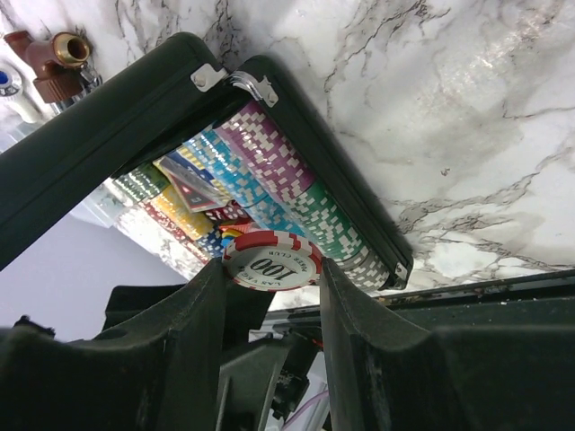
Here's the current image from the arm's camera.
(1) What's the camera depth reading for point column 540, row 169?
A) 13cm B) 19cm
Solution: B) 19cm
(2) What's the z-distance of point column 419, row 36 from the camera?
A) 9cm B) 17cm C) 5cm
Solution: B) 17cm
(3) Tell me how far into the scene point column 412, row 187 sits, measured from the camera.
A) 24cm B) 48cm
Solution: A) 24cm
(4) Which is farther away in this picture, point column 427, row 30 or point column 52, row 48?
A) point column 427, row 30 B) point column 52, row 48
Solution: B) point column 52, row 48
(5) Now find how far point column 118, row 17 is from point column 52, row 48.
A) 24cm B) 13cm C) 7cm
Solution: C) 7cm
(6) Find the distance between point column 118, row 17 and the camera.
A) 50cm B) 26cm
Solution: B) 26cm
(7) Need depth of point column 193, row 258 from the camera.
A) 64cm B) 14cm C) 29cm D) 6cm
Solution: A) 64cm
